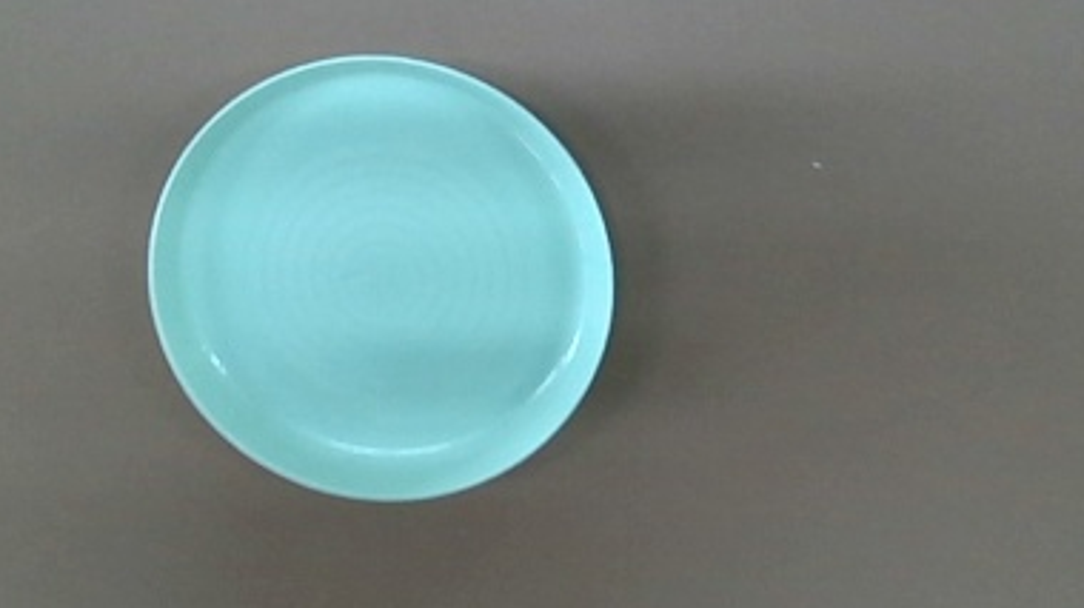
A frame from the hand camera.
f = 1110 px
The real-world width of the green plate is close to 18.3 cm.
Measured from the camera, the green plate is 45.1 cm away.
